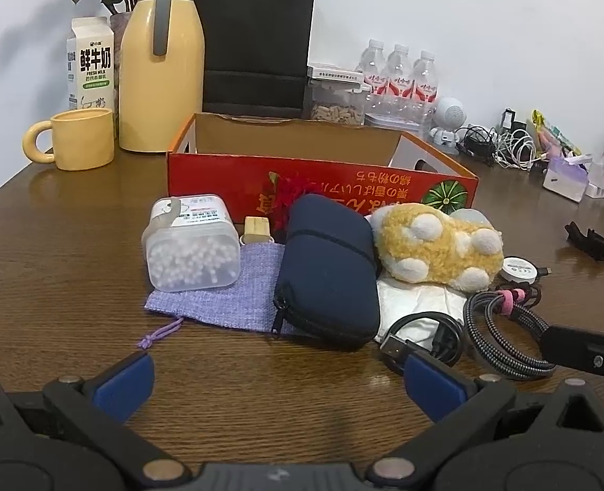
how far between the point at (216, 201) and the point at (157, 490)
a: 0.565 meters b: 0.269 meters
b: 0.269 meters
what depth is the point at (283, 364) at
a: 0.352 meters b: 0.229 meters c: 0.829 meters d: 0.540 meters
b: 0.229 meters
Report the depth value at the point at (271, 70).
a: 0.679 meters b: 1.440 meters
a: 0.679 meters
